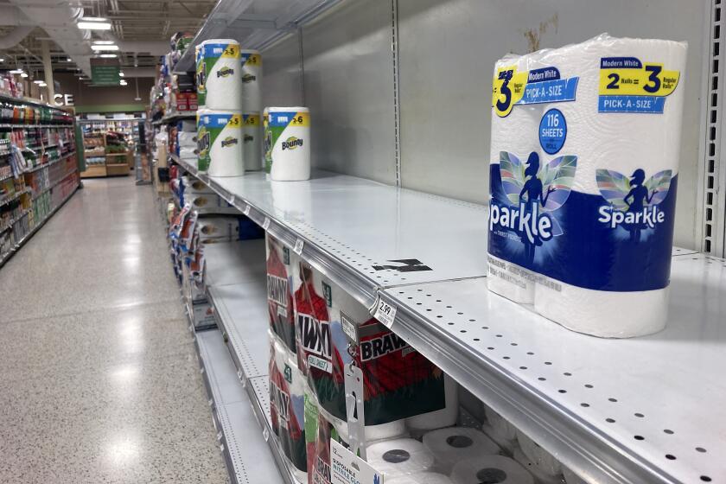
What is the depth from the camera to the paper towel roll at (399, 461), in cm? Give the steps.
Edge pixels: (368, 463), (429, 451)
Real span across the line of sight ≈ 12.3 cm
Span in pixels = √((429 - 368)² + (463 - 451)²) = 62 px
Focal length ≈ 580 px
Depth = focal length × real span / span in pixels = 580 × 12.3 / 62 = 115.1 cm
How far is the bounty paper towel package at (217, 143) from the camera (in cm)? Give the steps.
Edge pixels: (220, 110), (220, 177)
Real span across the line of sight ≈ 29.1 cm
Span in pixels = 177 - 110 = 67 px
Depth = focal length × real span / span in pixels = 580 × 29.1 / 67 = 251.9 cm
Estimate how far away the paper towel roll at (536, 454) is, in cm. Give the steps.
Edge pixels: (516, 436), (561, 475)
Real span across the line of sight ≈ 10.7 cm
Span in pixels = √((561 - 516)² + (475 - 436)²) = 60 px
Depth = focal length × real span / span in pixels = 580 × 10.7 / 60 = 103.4 cm
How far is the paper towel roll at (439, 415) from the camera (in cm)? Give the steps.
Edge pixels: (453, 379), (412, 430)
Real span across the line of sight ≈ 14.1 cm
Span in pixels = √((453 - 412)² + (430 - 379)²) = 65 px
Depth = focal length × real span / span in pixels = 580 × 14.1 / 65 = 125.8 cm
